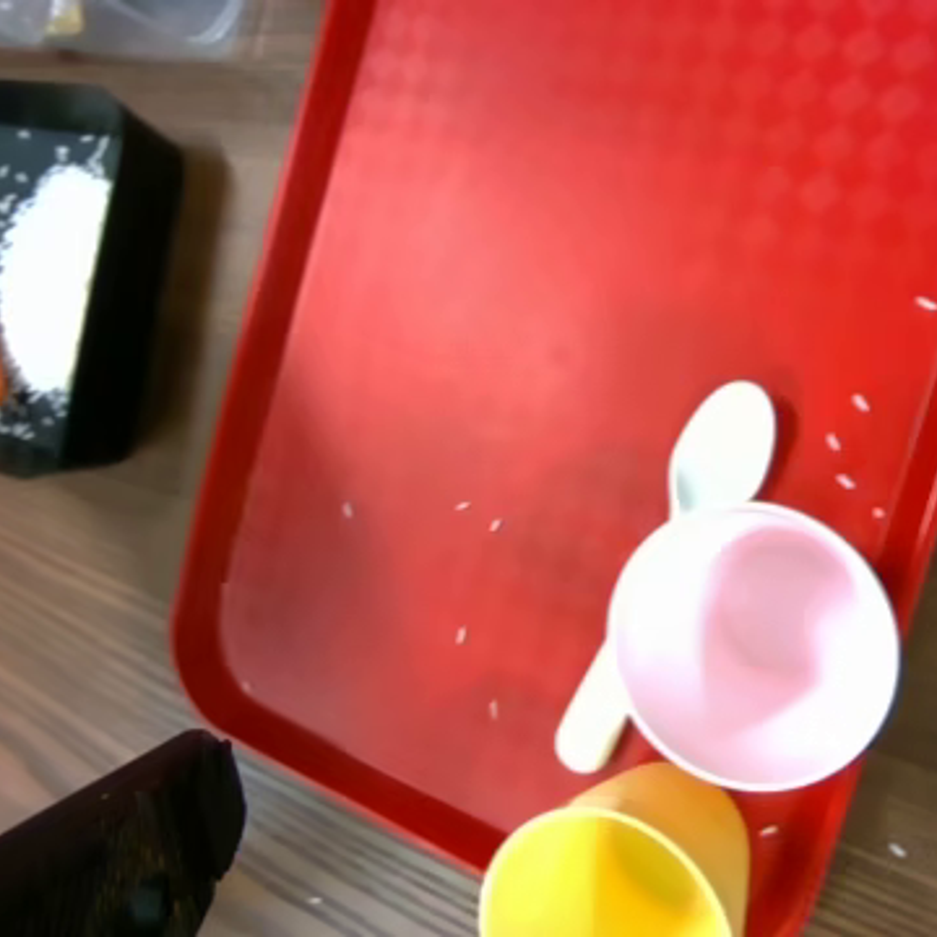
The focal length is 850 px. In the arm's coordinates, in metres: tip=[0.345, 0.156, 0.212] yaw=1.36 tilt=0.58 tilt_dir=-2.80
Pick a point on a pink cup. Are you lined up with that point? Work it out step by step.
Pink cup: at (748, 612)
Going straight down, the gripper lands at: (788, 599)
Error right in the picture ≈ -0.014 m
Error up in the picture ≈ -0.005 m
Picture right, in the arm's axes = (cos(yaw), sin(yaw)) = (cos(1.36), sin(1.36)) = (0.209, 0.978)
Picture up, in the arm's axes = (-sin(yaw), cos(yaw)) = (-0.978, 0.209)
Move = error right · picture right + error up · picture up = -0.014 · (0.209, 0.978) + (-0.005) · (-0.978, 0.209) = (0.002, -0.015) m
New position = tip + move = (0.345, 0.156) + (0.002, -0.015) = (0.347, 0.141) m
Distance to move = √(0.002² + (-0.015)²) = 0.015 m
Lined up (within 0.02 m)? 0.015 < 0.02, so yes
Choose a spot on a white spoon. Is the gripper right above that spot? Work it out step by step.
White spoon: at (727, 443)
Going straight down, the gripper lands at: (788, 599)
Error right in the picture ≈ -0.021 m
Error up in the picture ≈ 0.055 m
Picture right, in the arm's axes = (cos(yaw), sin(yaw)) = (cos(1.36), sin(1.36)) = (0.209, 0.978)
Picture up, in the arm's axes = (-sin(yaw), cos(yaw)) = (-0.978, 0.209)
Move = error right · picture right + error up · picture up = -0.021 · (0.209, 0.978) + 0.055 · (-0.978, 0.209) = (-0.058, -0.009) m
New position = tip + move = (0.345, 0.156) + (-0.058, -0.009) = (0.287, 0.147) m
Distance to move = √((-0.058)² + (-0.009)²) = 0.059 m
Lined up (within 0.02 m)? 0.059 ≥ 0.02, so no
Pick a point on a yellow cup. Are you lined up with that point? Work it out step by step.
Yellow cup: at (623, 868)
Going straight down, the gripper lands at: (788, 599)
Error right in the picture ≈ -0.061 m
Error up in the picture ≈ -0.102 m
Picture right, in the arm's axes = (cos(yaw), sin(yaw)) = (cos(1.36), sin(1.36)) = (0.209, 0.978)
Picture up, in the arm's axes = (-sin(yaw), cos(yaw)) = (-0.978, 0.209)
Move = error right · picture right + error up · picture up = -0.061 · (0.209, 0.978) + (-0.102) · (-0.978, 0.209) = (0.087, -0.081) m
New position = tip + move = (0.345, 0.156) + (0.087, -0.081) = (0.432, 0.075) m
Distance to move = √(0.087² + (-0.081)²) = 0.119 m
Lined up (within 0.02 m)? 0.119 ≥ 0.02, so no
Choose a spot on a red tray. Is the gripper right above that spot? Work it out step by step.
Red tray: at (633, 204)
Going straight down, the gripper lands at: (788, 599)
Error right in the picture ≈ -0.059 m
Error up in the picture ≈ 0.150 m
Picture right, in the arm's axes = (cos(yaw), sin(yaw)) = (cos(1.36), sin(1.36)) = (0.209, 0.978)
Picture up, in the arm's axes = (-sin(yaw), cos(yaw)) = (-0.978, 0.209)
Move = error right · picture right + error up · picture up = -0.059 · (0.209, 0.978) + 0.150 · (-0.978, 0.209) = (-0.159, -0.026) m
New position = tip + move = (0.345, 0.156) + (-0.159, -0.026) = (0.186, 0.130) m
Distance to move = √((-0.159)² + (-0.026)²) = 0.161 m
Lined up (within 0.02 m)? 0.161 ≥ 0.02, so no
